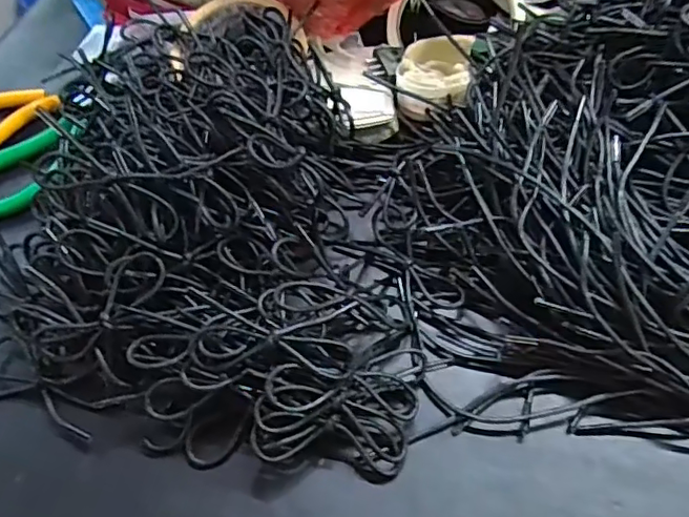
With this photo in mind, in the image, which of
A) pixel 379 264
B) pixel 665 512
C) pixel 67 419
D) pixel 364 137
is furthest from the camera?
pixel 364 137

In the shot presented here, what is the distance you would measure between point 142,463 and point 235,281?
9.6 cm

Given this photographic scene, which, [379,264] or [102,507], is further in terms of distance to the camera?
[379,264]

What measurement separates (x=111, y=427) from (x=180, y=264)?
8.4 cm

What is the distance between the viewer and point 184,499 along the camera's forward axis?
0.27 meters

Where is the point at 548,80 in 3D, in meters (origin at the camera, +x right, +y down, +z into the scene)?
(0.119, -0.104, 0.349)

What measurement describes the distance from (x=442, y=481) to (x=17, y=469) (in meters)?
0.20

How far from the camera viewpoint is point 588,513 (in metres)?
0.26

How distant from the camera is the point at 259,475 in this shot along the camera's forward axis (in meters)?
0.27

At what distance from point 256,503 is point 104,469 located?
2.93 inches

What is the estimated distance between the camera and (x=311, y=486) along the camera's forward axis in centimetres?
26.7

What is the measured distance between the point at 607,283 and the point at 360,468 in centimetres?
14.2

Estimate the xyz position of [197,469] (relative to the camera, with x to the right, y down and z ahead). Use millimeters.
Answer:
(-67, 96, 272)

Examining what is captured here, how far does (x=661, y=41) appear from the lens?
0.32 metres

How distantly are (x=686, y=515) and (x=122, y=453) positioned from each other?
25.1 centimetres

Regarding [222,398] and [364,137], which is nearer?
[222,398]

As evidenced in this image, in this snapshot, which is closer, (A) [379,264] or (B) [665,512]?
(B) [665,512]

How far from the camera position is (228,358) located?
265 mm

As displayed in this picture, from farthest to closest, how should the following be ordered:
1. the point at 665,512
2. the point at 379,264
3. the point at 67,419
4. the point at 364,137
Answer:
the point at 364,137, the point at 379,264, the point at 67,419, the point at 665,512

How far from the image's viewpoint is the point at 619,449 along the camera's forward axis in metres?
0.27

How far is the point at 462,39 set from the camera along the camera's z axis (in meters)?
0.37

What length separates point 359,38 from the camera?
1.313 feet

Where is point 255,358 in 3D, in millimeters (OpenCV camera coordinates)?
(-40, 45, 271)
